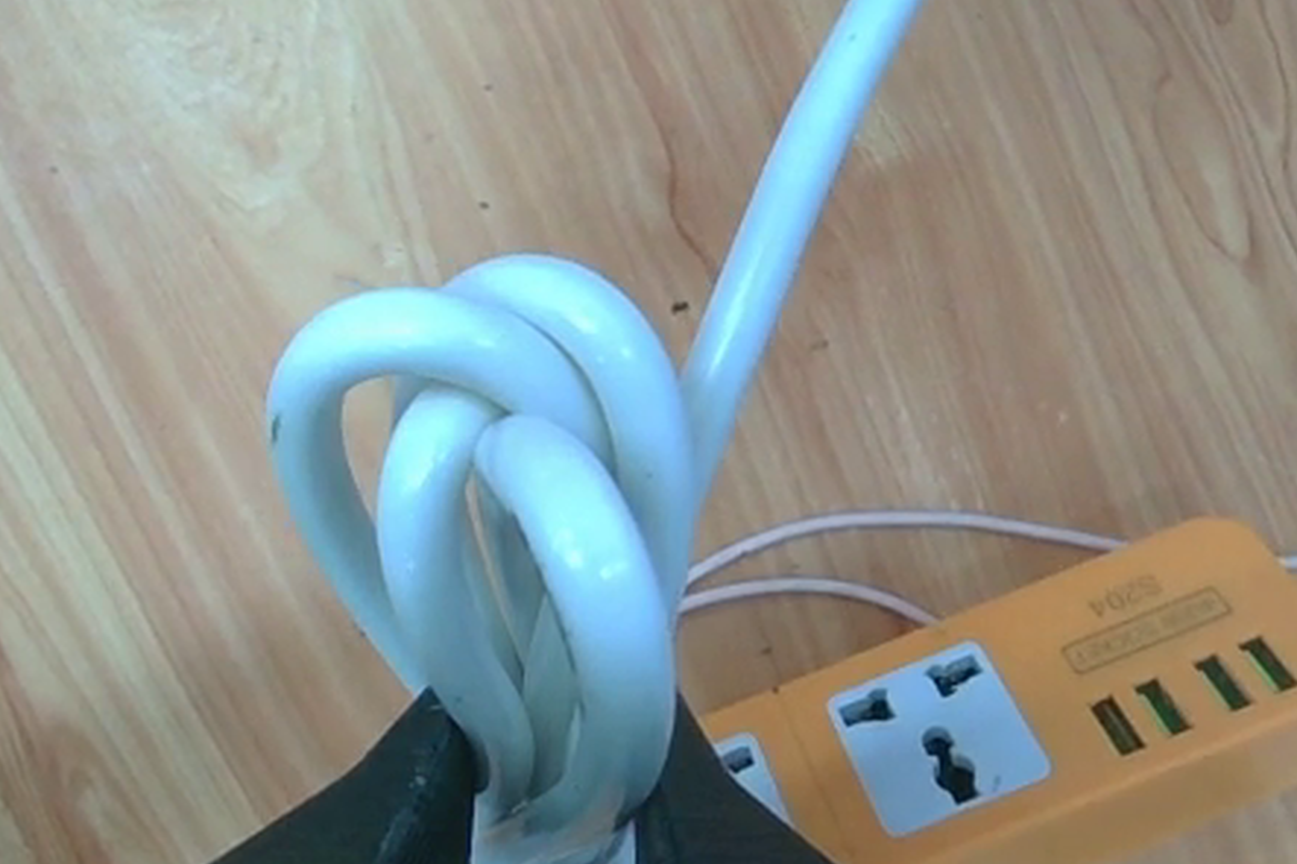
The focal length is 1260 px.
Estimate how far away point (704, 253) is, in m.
0.28
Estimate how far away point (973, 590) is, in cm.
28.7
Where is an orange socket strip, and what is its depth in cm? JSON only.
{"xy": [1105, 707], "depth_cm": 23.7}
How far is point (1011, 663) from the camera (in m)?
0.24
